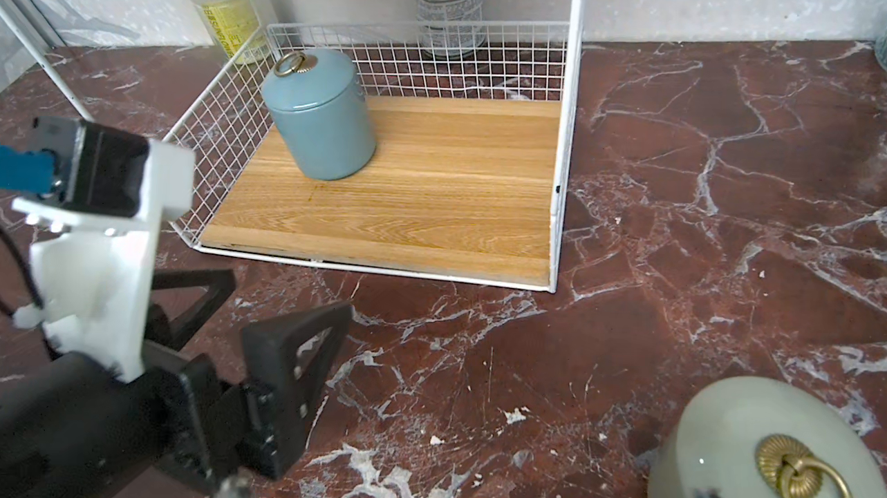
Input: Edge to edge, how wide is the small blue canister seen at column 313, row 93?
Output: 7.0 centimetres.
